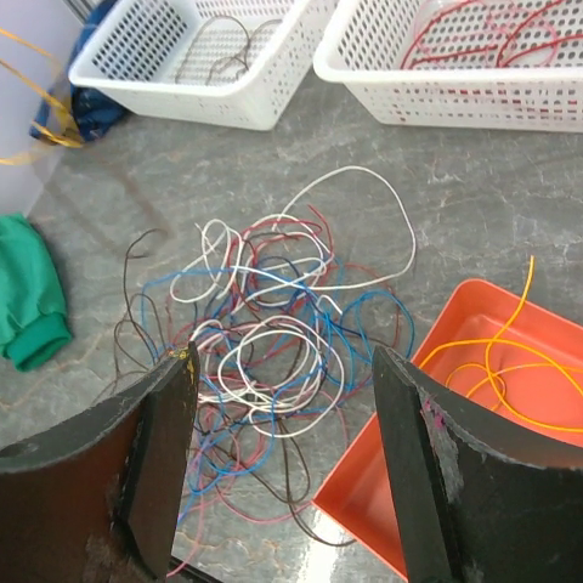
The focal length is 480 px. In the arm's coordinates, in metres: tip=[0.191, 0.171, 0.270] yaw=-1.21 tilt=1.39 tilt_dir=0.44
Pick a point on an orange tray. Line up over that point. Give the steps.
Orange tray: at (355, 494)
Going straight down, the gripper lands at: (428, 471)
Gap right in the picture ~ -0.056 m
Gap up in the picture ~ -0.014 m
Picture right, in the arm's axes = (cos(yaw), sin(yaw)) = (cos(-1.21), sin(-1.21)) = (0.353, -0.936)
Picture up, in the arm's axes = (-sin(yaw), cos(yaw)) = (0.936, 0.353)
Move = gap right * picture right + gap up * picture up = -0.056 * (0.353, -0.936) + (-0.014) * (0.936, 0.353) = (-0.033, 0.047) m
Goal = tip + move = (0.191, 0.171) + (-0.033, 0.047) = (0.158, 0.218) m
Length of the move = sqrt((-0.033)**2 + 0.047**2) = 0.057 m
Already lined up (within 0.02 m)? 0.057 >= 0.02, so no
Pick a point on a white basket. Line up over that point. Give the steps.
White basket: at (567, 96)
Going straight down, the gripper lands at: (428, 471)
Gap right in the picture ~ 0.159 m
Gap up in the picture ~ 0.259 m
Picture right, in the arm's axes = (cos(yaw), sin(yaw)) = (cos(-1.21), sin(-1.21)) = (0.353, -0.936)
Picture up, in the arm's axes = (-sin(yaw), cos(yaw)) = (0.936, 0.353)
Move = gap right * picture right + gap up * picture up = 0.159 * (0.353, -0.936) + 0.259 * (0.936, 0.353) = (0.299, -0.057) m
Goal = tip + move = (0.191, 0.171) + (0.299, -0.057) = (0.490, 0.114) m
Length of the move = sqrt(0.299**2 + (-0.057)**2) = 0.304 m
Already lined up (within 0.02 m)? 0.304 >= 0.02, so no
